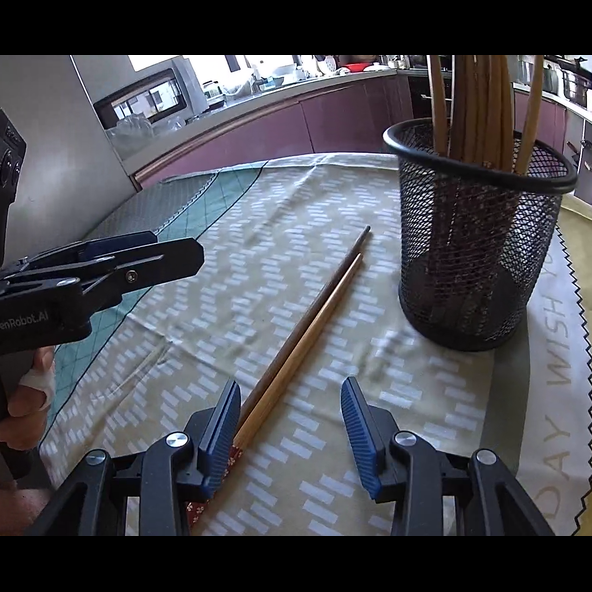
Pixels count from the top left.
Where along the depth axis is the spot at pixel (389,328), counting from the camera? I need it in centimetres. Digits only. 14.9
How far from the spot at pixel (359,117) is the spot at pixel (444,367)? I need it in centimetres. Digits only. 162.5
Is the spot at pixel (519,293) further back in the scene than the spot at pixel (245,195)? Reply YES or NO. NO
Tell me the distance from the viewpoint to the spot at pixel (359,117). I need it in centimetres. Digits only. 133.3
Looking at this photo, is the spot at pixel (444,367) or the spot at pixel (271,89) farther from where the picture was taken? spot at pixel (271,89)
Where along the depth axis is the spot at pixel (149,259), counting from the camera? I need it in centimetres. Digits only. 10.7
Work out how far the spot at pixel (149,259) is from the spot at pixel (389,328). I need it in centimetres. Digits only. 12.6
